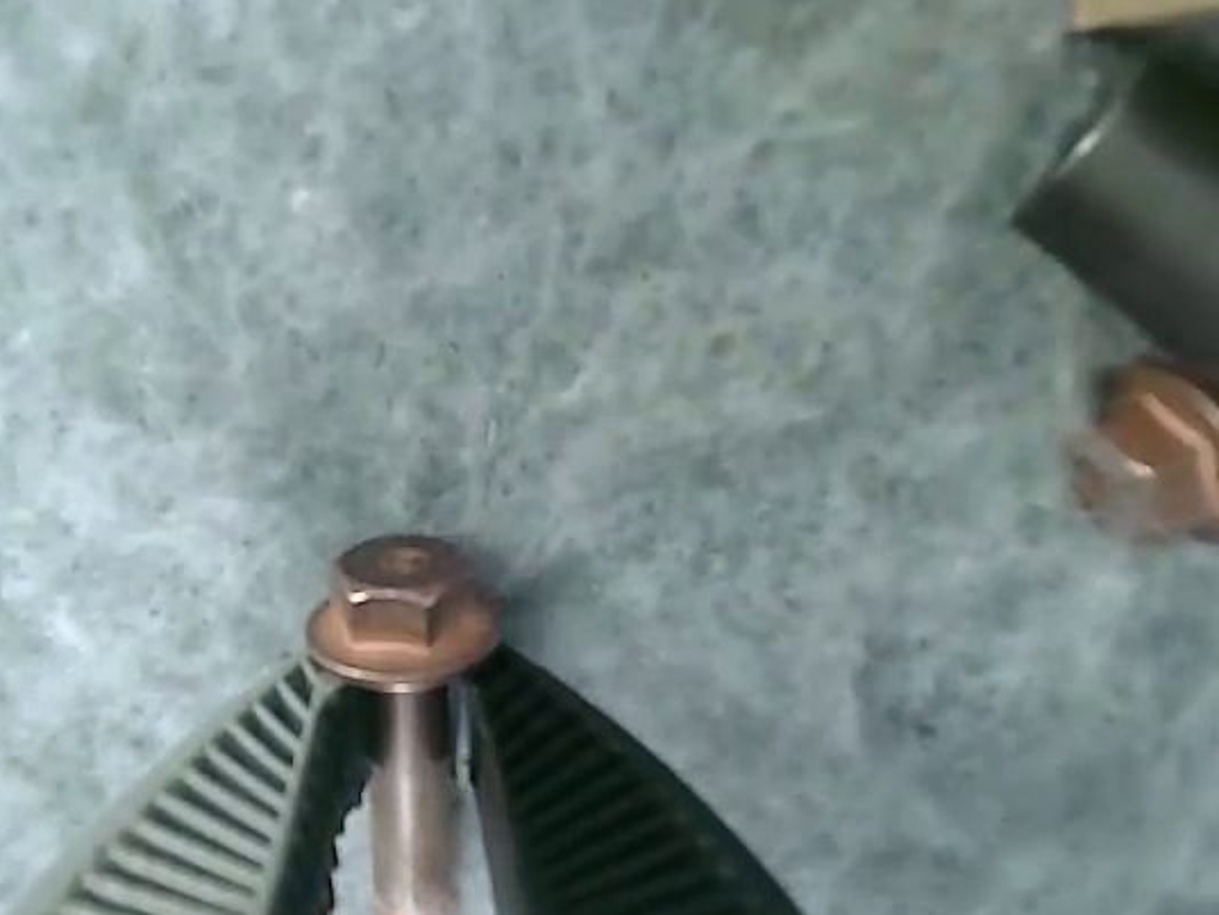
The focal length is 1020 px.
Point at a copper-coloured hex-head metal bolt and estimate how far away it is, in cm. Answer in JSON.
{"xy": [1145, 464], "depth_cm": 10.7}
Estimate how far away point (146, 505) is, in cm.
12.7
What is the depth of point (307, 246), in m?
0.115
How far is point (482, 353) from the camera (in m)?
0.118
